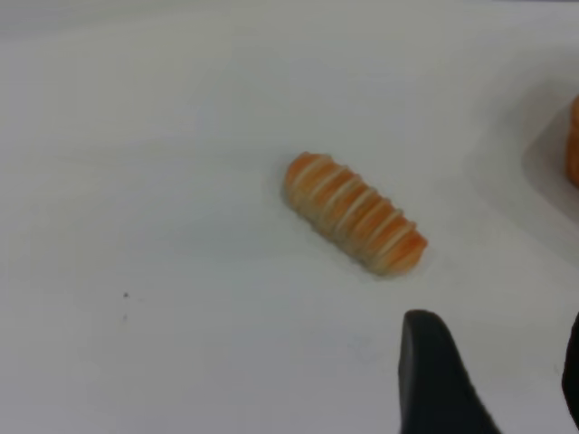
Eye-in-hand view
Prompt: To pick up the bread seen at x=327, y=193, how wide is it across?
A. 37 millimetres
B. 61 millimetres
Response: B. 61 millimetres

